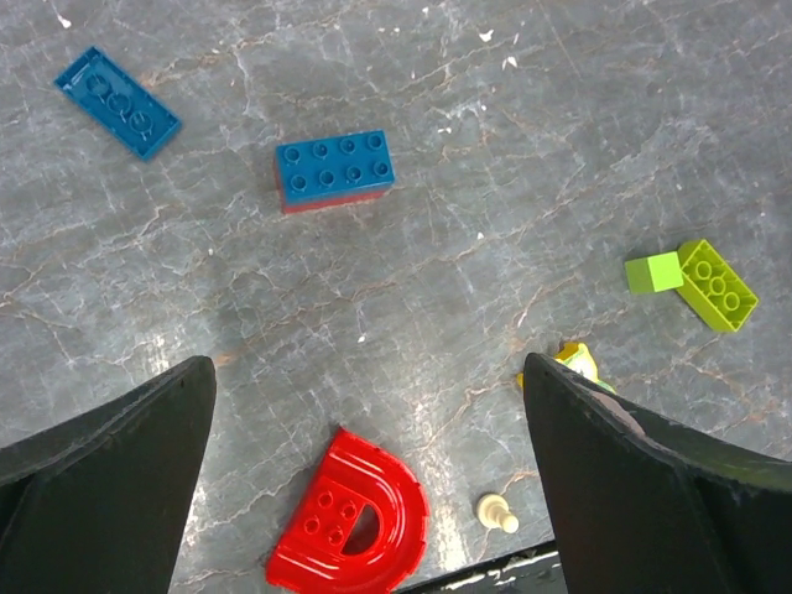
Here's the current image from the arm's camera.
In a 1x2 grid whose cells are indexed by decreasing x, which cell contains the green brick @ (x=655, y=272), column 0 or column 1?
column 0
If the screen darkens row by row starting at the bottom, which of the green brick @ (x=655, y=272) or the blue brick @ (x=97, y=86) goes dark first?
the green brick
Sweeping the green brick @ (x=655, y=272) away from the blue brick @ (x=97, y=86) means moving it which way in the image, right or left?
right
